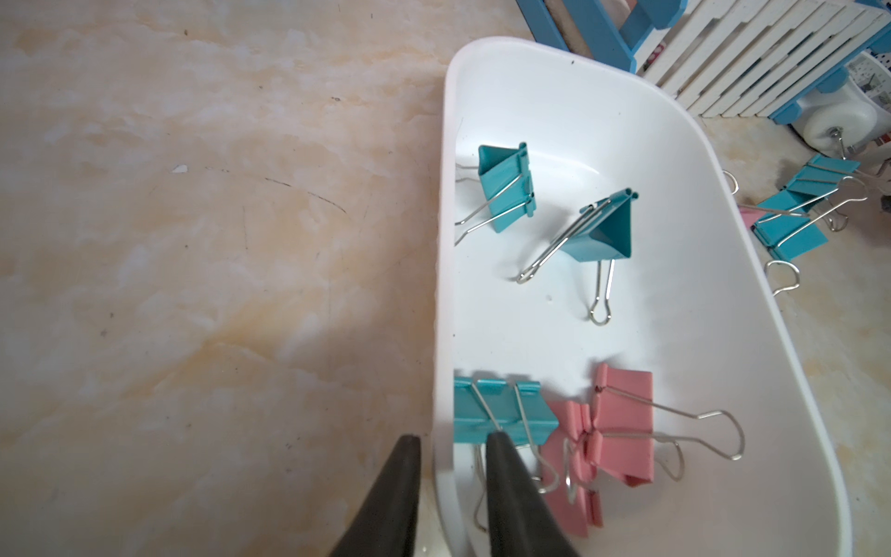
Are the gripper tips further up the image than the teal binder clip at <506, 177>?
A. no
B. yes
A.
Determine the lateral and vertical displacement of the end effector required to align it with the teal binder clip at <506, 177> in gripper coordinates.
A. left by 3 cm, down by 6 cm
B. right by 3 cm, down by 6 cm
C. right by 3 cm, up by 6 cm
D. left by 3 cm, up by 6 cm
C.
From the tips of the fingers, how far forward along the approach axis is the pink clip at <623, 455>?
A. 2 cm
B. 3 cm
B.
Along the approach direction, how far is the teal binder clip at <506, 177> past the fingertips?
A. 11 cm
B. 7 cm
A.
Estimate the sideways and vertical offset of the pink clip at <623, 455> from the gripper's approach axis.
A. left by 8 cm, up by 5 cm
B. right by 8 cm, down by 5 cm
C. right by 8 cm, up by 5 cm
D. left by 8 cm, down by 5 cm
B.
